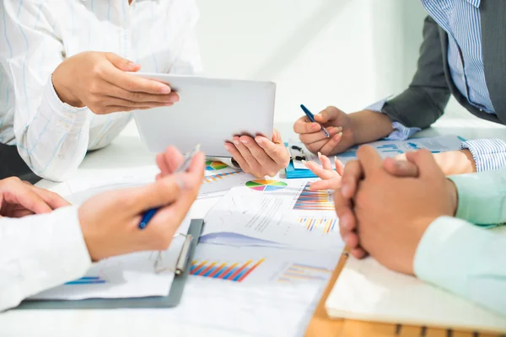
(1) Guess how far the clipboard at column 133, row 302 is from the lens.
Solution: It's 92.3 centimetres away.
